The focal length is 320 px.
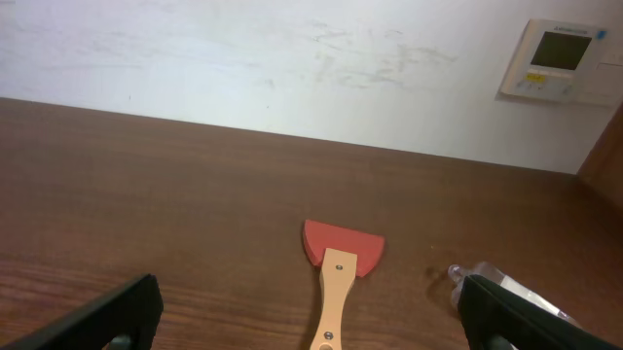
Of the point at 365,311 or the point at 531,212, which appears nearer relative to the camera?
the point at 365,311

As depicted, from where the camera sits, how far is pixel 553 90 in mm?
567

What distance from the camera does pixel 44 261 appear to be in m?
0.296

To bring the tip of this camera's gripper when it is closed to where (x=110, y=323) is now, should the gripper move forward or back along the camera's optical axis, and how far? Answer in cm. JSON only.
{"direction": "back", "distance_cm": 2.2}

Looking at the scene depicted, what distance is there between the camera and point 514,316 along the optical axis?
0.228ft

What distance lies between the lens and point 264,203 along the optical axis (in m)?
0.422

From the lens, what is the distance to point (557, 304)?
334mm

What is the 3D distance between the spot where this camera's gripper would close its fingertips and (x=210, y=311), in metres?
0.216

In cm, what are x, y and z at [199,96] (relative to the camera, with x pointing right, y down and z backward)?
(-20.8, -14.7, -59.9)

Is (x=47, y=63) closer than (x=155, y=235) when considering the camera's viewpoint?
No

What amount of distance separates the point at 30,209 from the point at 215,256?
223 millimetres

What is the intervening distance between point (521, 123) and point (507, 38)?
16.9 centimetres

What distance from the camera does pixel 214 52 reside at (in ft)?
1.837

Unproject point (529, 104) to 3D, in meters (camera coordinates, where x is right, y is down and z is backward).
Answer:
(0.414, -0.131, -0.587)

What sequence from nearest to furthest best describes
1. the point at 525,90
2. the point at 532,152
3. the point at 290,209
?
the point at 290,209
the point at 525,90
the point at 532,152

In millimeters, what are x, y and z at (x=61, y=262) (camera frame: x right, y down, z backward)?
(-234, 85, -297)

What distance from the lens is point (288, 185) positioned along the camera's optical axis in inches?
18.57

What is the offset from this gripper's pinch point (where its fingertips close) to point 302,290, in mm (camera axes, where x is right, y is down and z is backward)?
(-6, 78, -212)

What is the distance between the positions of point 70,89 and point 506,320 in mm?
752

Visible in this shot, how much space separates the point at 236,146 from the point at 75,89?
339 millimetres

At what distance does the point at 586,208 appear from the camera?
535mm

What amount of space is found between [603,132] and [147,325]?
81.8 cm

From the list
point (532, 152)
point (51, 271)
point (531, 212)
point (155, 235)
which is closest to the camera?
point (51, 271)

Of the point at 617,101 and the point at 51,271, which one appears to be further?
the point at 617,101

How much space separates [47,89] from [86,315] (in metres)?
0.725

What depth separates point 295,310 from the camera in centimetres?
28.6

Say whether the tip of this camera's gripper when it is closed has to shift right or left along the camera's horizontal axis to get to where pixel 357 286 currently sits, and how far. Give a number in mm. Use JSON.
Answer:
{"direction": "right", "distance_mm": 50}
